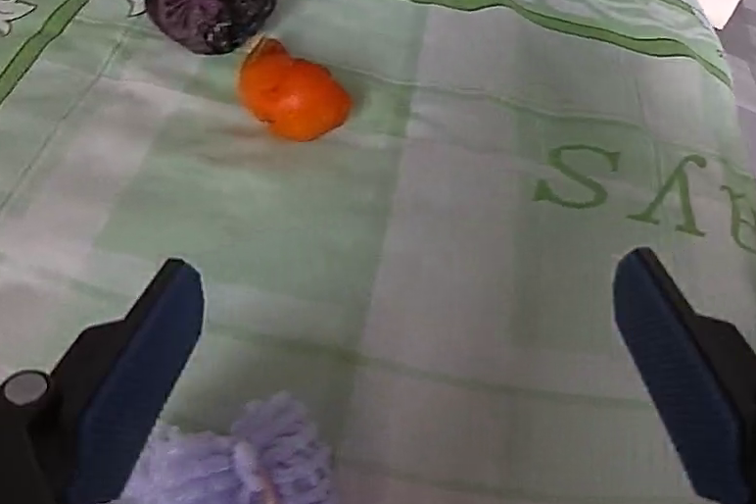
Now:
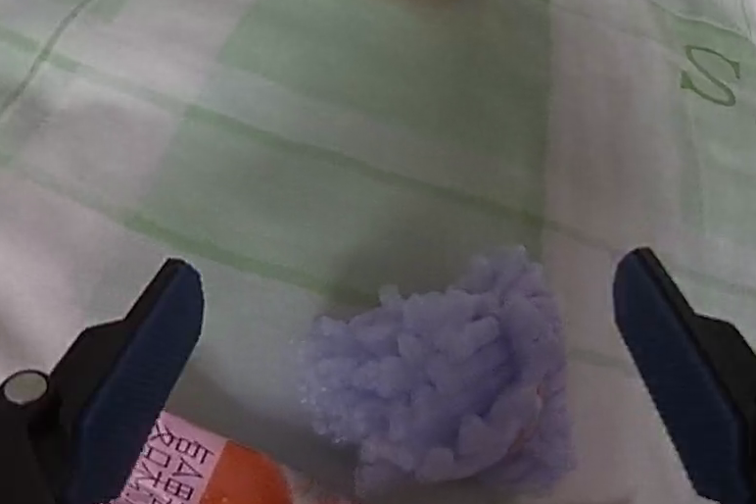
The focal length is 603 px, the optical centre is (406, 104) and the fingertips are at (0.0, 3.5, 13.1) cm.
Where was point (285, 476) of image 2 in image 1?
out of view
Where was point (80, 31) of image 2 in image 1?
[2, 228]
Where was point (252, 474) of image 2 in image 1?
out of view
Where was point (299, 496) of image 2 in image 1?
out of view
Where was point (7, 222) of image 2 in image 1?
out of view
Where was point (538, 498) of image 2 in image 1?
out of view
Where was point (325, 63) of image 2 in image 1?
[181, 235]
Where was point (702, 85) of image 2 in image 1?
[564, 191]
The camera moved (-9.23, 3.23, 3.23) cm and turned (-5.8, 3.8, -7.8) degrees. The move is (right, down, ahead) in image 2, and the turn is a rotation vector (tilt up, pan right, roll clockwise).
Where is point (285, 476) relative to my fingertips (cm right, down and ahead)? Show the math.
Same point in image 1: out of view, so can't triangulate
Estimated depth ≈ 11.7 cm
Right of the camera ≈ -2.8 cm
Down from the camera ≈ 8.5 cm
From the fingertips = (right, down, depth) − fingertips = (-2.8, 8.5, 11.7) − (0.0, 3.5, 13.1) = (-2.8, 5.0, -1.4) cm
Between the fingers? no
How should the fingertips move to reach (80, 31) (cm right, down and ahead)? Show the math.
Same point in image 1: (2, 228)
Lens distortion: too large to triangulate
Estimated depth ≈ 18.6 cm
Right of the camera ≈ -11.3 cm
Down from the camera ≈ -2.5 cm
From the fingertips = (right, down, depth) − fingertips = (-11.3, -2.5, 18.6) − (0.0, 3.5, 13.1) = (-11.3, -6.0, 5.5) cm
Between the fingers? no
